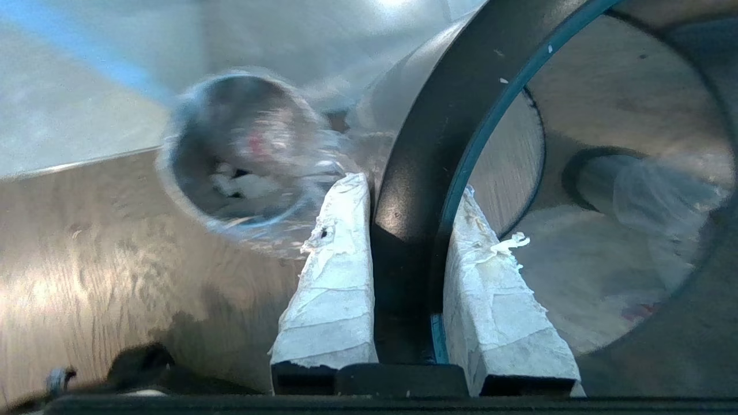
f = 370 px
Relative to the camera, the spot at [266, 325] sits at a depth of 78 cm.
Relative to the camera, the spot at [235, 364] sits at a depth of 77 cm.
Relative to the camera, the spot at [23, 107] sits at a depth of 72 cm.
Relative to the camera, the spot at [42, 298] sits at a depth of 72 cm.
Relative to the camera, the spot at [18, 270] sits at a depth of 72 cm.
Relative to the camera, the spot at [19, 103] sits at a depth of 72 cm.
